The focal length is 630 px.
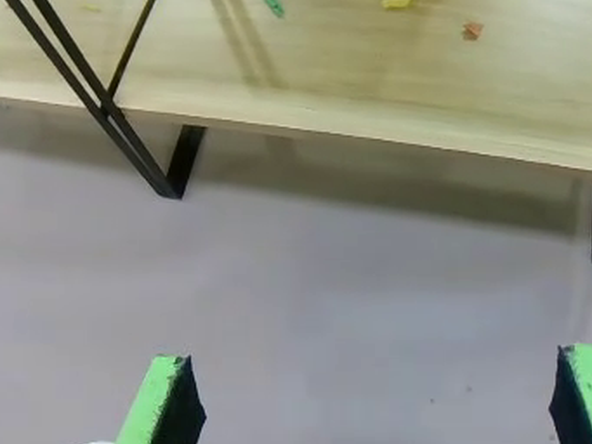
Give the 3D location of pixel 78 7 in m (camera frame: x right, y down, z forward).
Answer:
(-0.189, -0.180, 0.495)

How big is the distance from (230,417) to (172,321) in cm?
10.0

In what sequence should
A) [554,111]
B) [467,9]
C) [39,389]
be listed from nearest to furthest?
[554,111] → [467,9] → [39,389]

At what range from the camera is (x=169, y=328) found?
21.64 inches

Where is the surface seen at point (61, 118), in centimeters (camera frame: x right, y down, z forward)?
(-25.9, -11.0, 65.2)

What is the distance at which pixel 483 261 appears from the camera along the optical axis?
52.7 cm

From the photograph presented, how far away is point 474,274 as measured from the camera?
0.524m

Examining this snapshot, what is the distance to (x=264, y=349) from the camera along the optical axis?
531mm

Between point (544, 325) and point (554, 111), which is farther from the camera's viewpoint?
point (544, 325)

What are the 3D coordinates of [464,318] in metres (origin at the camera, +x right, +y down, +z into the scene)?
(0.141, 0.083, 0.513)

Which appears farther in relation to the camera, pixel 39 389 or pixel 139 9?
pixel 39 389

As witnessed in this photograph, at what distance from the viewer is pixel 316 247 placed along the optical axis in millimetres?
556

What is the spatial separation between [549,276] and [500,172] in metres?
0.107

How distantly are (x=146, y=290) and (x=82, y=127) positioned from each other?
202 millimetres

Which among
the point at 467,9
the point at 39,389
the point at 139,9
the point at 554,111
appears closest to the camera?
the point at 554,111

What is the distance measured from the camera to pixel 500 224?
0.536 m

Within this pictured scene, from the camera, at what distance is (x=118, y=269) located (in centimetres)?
57.7

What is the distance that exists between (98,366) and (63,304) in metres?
0.073

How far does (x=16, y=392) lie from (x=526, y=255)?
1.609ft

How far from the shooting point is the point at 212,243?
572 millimetres

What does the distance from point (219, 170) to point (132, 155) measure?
4.21 inches

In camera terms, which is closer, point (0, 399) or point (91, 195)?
point (0, 399)

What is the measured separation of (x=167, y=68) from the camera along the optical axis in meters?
0.453
